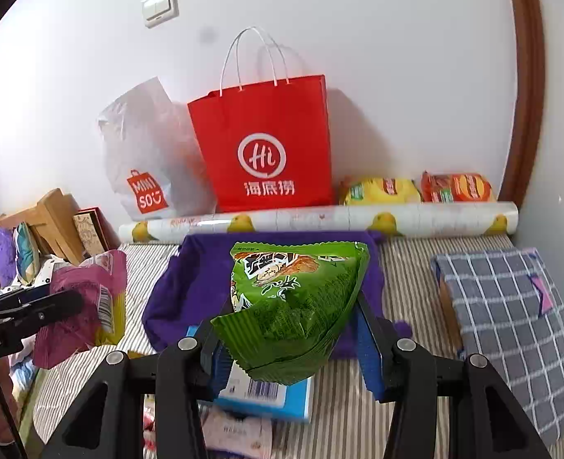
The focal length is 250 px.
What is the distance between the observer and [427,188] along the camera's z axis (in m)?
0.47

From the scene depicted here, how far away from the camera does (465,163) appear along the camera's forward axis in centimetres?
46.5

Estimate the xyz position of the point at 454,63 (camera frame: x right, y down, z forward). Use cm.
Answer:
(34.1, -33.9, 33.9)

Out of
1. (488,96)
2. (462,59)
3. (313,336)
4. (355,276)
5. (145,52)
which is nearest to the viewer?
(313,336)

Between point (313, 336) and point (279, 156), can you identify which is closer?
point (313, 336)

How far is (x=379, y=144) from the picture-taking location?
0.49m

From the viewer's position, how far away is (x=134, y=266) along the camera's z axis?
483 mm

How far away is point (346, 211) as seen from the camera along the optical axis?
0.41 m

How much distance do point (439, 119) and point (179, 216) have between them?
586 millimetres

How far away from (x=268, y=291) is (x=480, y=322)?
30.3 cm

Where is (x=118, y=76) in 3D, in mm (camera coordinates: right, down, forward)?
(-418, -380, 450)

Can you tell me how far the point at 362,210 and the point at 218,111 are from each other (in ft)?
0.96

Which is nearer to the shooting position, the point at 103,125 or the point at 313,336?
the point at 313,336

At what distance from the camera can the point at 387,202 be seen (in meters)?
0.45

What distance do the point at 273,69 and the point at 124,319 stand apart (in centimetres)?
47.7

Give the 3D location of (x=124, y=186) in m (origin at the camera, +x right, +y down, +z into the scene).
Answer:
(-0.351, -0.096, 0.481)

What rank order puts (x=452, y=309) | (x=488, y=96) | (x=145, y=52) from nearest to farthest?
(x=452, y=309) < (x=488, y=96) < (x=145, y=52)

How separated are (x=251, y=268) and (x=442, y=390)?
8.9 centimetres

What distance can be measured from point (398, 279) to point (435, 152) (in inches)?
12.35

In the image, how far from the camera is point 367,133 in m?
0.48

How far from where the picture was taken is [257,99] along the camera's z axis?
35.5 centimetres

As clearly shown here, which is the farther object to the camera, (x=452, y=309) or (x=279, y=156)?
(x=279, y=156)

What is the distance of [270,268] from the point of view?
104 mm
